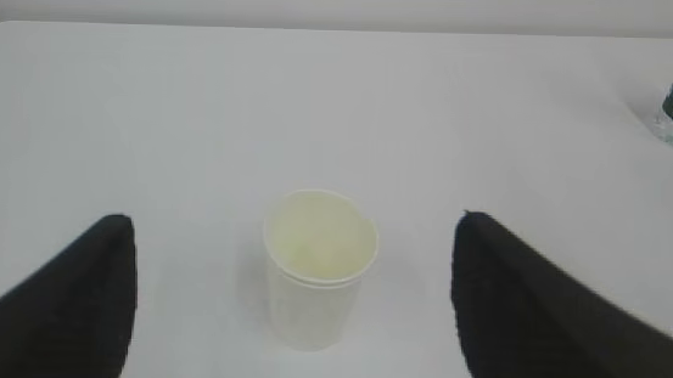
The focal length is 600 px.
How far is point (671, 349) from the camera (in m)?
0.071
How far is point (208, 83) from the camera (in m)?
0.639
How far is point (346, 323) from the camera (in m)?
0.398
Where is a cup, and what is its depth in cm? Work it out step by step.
Position in the image: (320, 240)
Edge pixels: (320, 190), (320, 349)
Span in the image = 349 - 190 = 159 px
True span ≈ 10.4 cm
Distance from the camera = focal length × true span / span in the image = 600 × 10.4 / 159 = 39.2 cm
